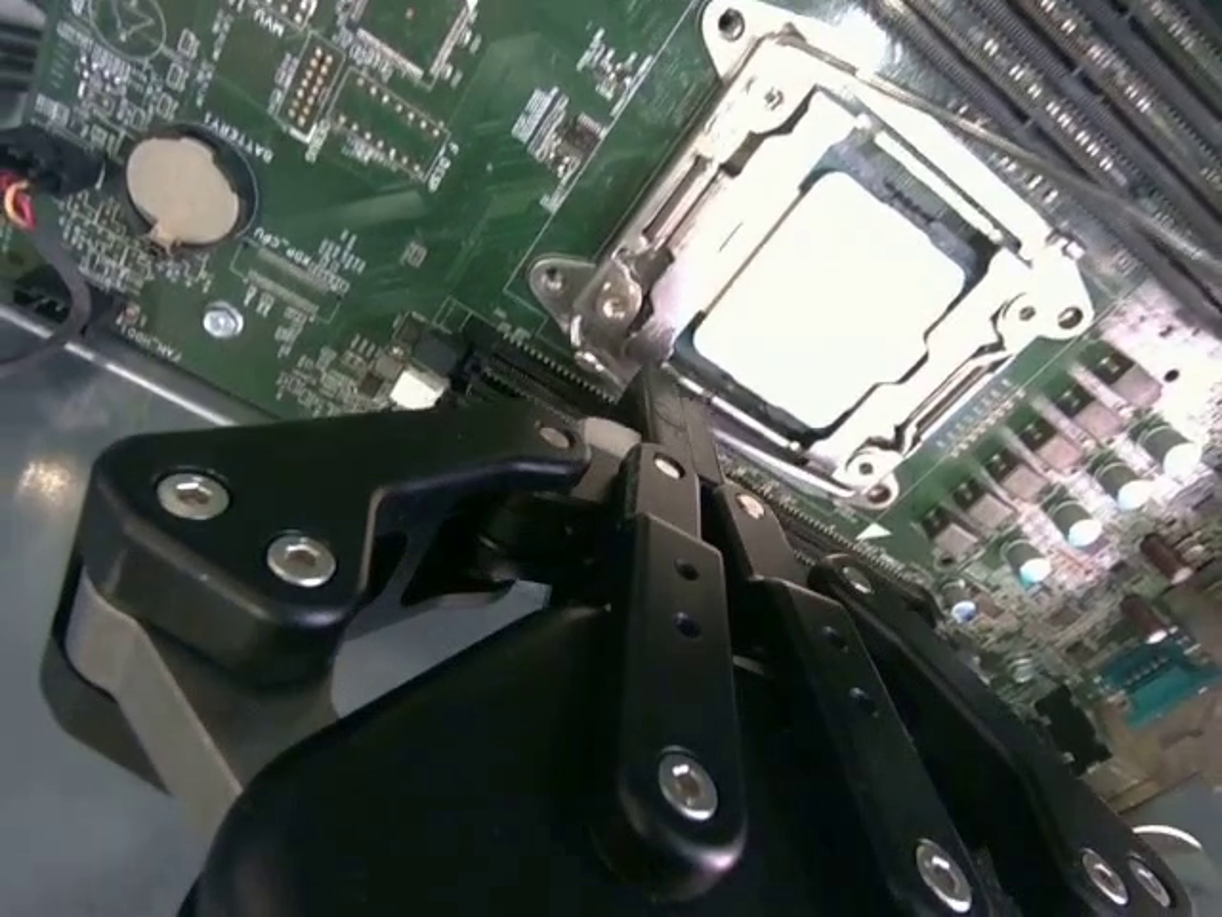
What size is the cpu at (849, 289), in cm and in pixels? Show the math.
Physical size ≈ 4.4 cm
Edges: (763, 398), (906, 219)
Size in the image = √((906 - 763)² + (398 - 219)²) = 229 px
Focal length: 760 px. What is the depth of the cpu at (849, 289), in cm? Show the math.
Distance from the camera = focal length × physical size / size in the image = 760 × 4.4 / 229 = 14.6 cm
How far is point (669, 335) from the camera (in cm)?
15.3
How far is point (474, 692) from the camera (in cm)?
7.1
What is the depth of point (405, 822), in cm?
5.7
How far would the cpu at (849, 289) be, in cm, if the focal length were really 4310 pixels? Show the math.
Distance from the camera = focal length × physical size / size in the image = 4310 × 4.4 / 229 = 82.8 cm
